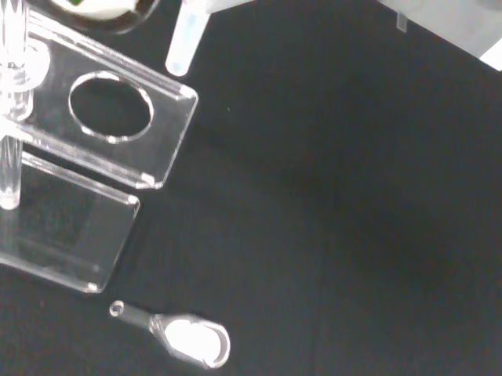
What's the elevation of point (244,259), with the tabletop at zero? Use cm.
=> It's 0.0 centimetres up.
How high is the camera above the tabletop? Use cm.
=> It's 41.9 centimetres up.
